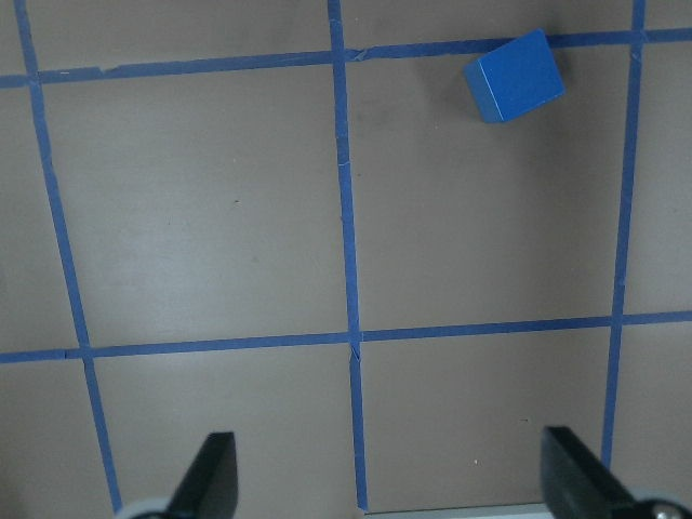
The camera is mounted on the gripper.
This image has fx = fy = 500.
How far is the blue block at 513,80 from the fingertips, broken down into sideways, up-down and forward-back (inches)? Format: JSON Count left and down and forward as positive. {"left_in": -4.1, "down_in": -6.3, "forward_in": 8.4}
